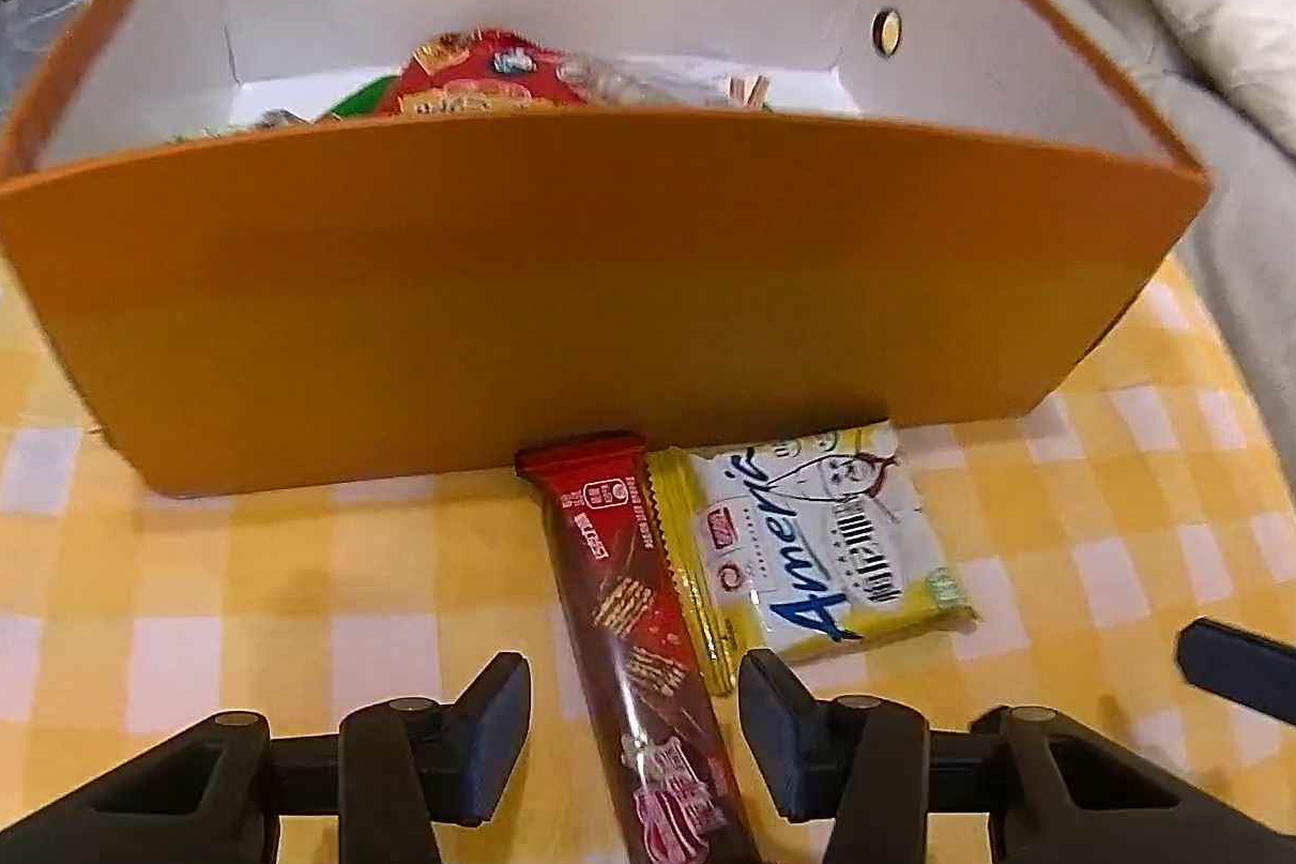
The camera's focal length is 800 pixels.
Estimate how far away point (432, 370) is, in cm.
17.5
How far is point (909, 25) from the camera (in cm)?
29.1
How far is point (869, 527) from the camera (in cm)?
21.2
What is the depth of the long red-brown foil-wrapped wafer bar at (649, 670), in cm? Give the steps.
Physical size ≈ 2.8 cm
Opposite edges: (584, 690), (696, 656)
Apparent size = √((696 - 584)² + (690 - 656)²) = 117 px
Depth = focal length · physical size / apparent size = 800 · 2.8 / 117 = 19.1 cm
